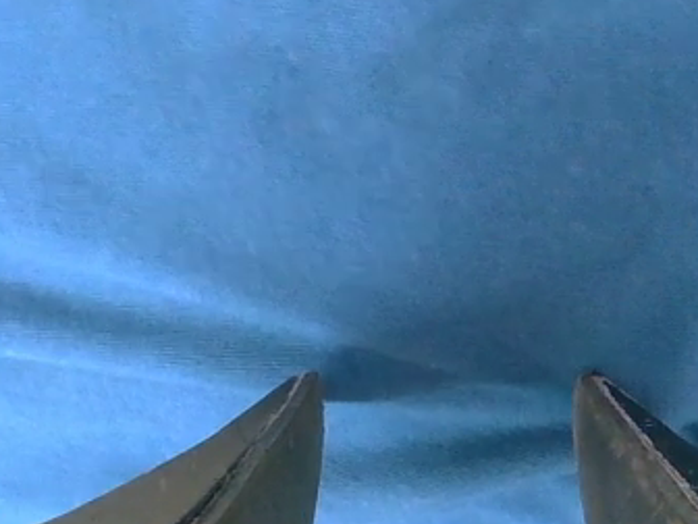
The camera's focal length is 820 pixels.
Camera-to-spot at [595, 115] range? Roughly is fine.

12 cm.

Verify: the spot at [304, 385] has smaller depth from the camera than the spot at [88, 485].

Yes.

Report the depth value at the spot at [320, 354]. Roughly is fine.

16 cm.

Where along the depth axis is the spot at [308, 489], counting from the camera? Roughly is fine.

13 cm.

How far away does the spot at [148, 435] sit from the point where this was shot? Roughly is fine.

18 cm.

How far do you reckon the spot at [148, 435] is from the spot at [308, 489]? Roughly is fine.

6 cm.

What is the direct line distance between the spot at [595, 115] and the spot at [88, 485]? Roughly is fine.

15 cm.

